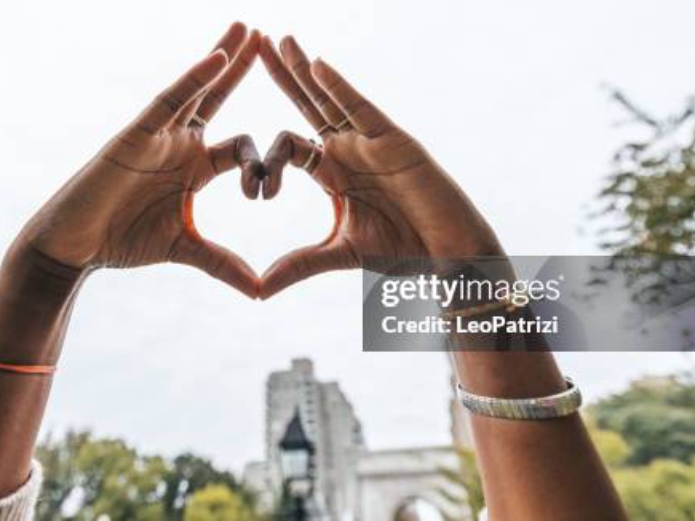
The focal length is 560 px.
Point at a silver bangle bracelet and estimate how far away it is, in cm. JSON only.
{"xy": [524, 405], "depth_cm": 32.3}
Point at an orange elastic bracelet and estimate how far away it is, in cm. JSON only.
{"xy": [3, 366], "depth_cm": 31.3}
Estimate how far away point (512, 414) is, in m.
0.326
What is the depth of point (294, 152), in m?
0.448
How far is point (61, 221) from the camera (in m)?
0.340
